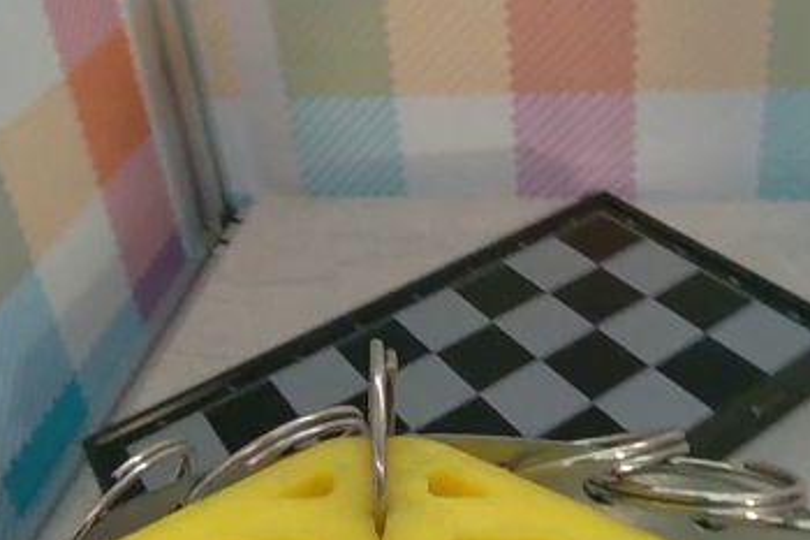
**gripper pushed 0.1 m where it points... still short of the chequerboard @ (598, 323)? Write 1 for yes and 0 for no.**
1

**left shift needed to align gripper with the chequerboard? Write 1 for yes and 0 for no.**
0

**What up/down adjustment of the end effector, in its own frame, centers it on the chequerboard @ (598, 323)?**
down by 0.230 m

